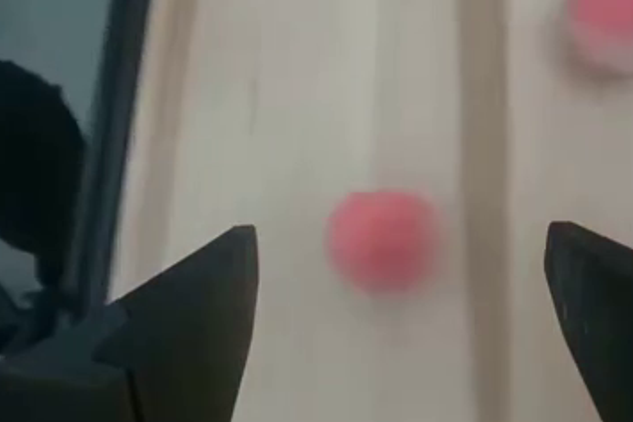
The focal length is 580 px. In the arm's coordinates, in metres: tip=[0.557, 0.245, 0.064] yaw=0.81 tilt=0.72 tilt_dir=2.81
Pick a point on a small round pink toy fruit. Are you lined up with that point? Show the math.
Small round pink toy fruit: at (384, 221)
Spot straight below the gripper: (461, 269)
Gap right in the image: about -0.017 m
Gap up in the image: about 0.012 m
Image right, in the arm's axes = (cos(yaw), sin(yaw)) = (cos(0.81), sin(0.81)) = (0.689, 0.724)
Image up, in the arm's axes = (-sin(yaw), cos(yaw)) = (-0.724, 0.689)
Move = gap right * image right + gap up * image up = -0.017 * (0.689, 0.724) + 0.012 * (-0.724, 0.689) = (-0.020, -0.004) m
New position = tip + move = (0.557, 0.245) + (-0.020, -0.004) = (0.537, 0.241) m
Distance to move = sqrt((-0.020)^2 + (-0.004)^2) = 0.02040 m
Lined up (within 0.02 m)? 0.02040 >= 0.02, so no
